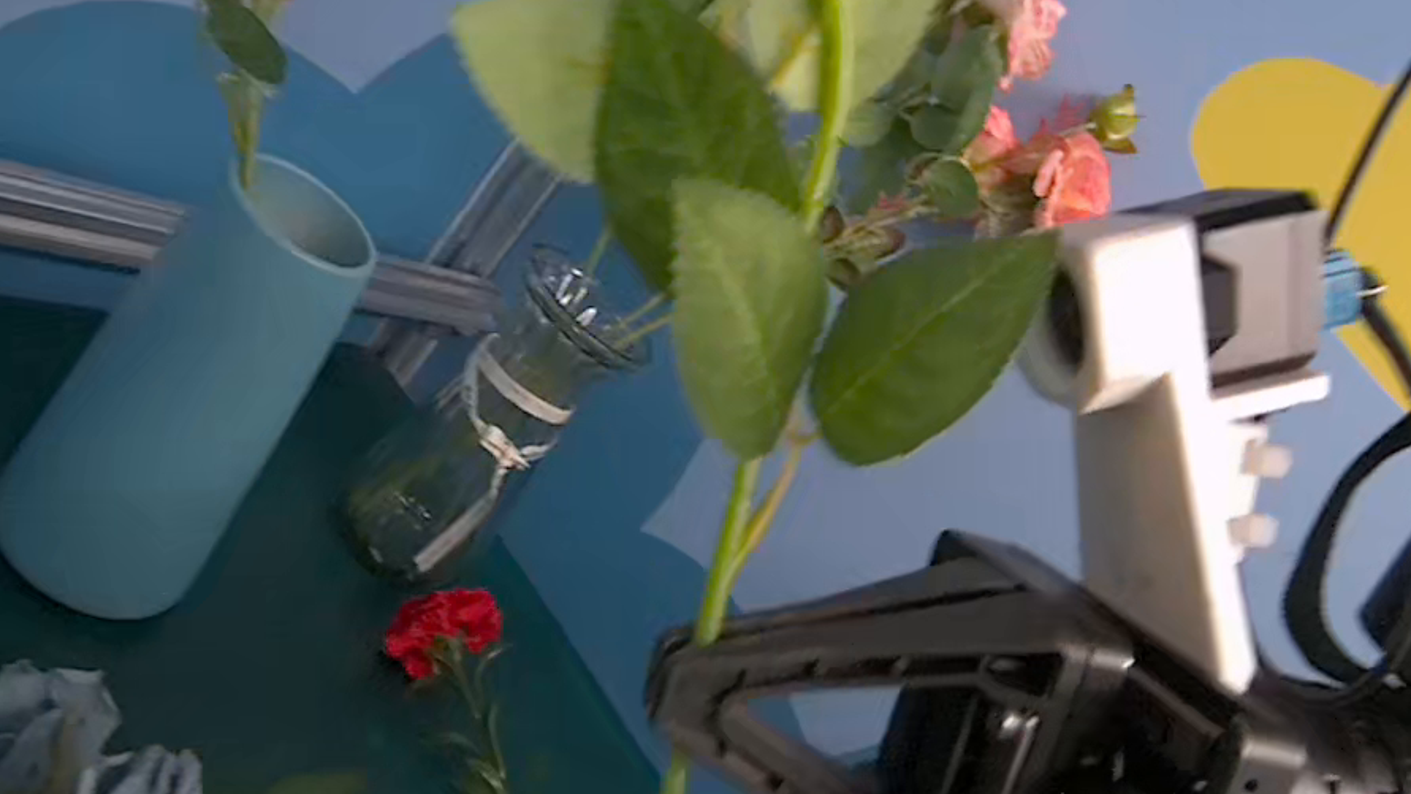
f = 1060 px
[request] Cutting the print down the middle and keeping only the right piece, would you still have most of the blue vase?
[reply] no
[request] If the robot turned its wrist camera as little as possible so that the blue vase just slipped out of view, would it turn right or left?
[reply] right
